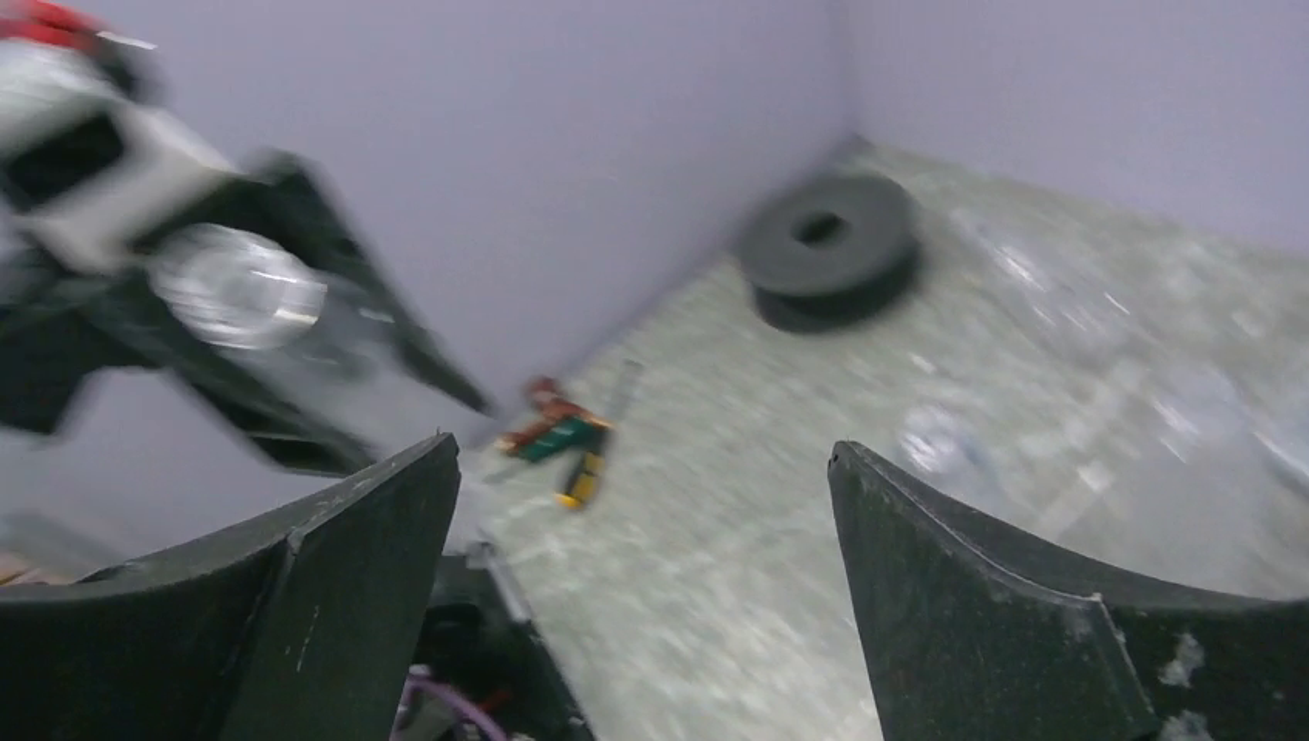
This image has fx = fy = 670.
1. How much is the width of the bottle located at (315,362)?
4.9 centimeters
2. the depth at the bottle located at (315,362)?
23.6 centimeters
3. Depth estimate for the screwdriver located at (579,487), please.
67.8 centimeters
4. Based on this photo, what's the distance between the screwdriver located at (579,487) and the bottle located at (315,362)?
45.9 centimeters
